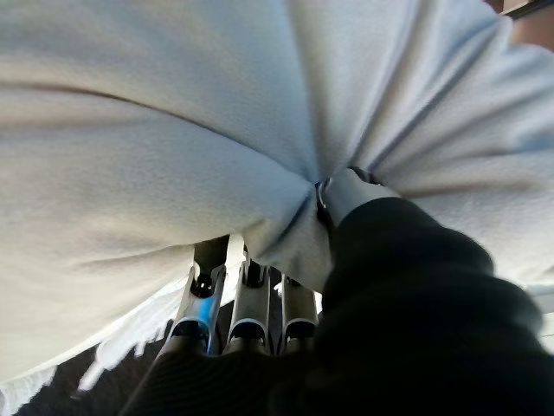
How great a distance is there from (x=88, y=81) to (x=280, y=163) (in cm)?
6.1

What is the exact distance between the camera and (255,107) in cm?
8.4

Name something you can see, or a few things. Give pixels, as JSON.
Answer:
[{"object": "cloth", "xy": [164, 129]}]

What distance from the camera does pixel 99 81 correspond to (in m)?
0.076

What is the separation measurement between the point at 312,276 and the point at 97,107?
83 millimetres

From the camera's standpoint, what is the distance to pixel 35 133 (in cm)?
7.7

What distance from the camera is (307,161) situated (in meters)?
0.091

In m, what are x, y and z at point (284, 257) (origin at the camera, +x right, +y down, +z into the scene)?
(0.003, 0.015, 0.087)

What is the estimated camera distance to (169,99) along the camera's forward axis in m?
0.079

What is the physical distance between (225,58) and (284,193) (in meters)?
0.044

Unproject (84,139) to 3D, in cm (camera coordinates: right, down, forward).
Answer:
(-5.6, -2.1, 7.7)

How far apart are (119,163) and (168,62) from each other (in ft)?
0.107

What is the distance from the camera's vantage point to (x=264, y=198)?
0.084 meters

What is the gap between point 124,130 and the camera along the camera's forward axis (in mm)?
78

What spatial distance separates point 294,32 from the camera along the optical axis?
8.1cm
